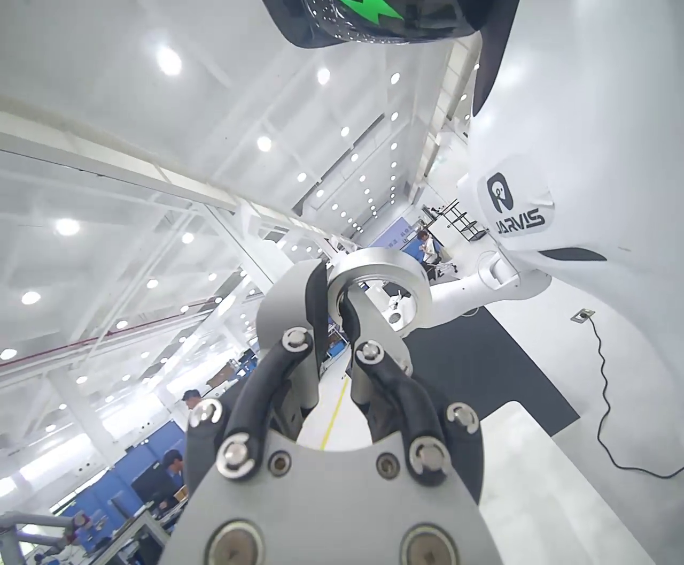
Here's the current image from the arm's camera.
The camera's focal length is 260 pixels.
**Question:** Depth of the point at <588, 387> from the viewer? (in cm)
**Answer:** 126 centimeters

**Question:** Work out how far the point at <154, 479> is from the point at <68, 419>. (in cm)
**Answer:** 641 centimeters

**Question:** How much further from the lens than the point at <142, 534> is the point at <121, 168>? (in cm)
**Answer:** 101 centimeters

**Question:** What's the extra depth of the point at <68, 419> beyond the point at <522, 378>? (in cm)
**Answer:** 490 centimeters

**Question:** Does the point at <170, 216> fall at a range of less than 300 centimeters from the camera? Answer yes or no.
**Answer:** no

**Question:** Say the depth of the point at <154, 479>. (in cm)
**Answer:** 248 centimeters

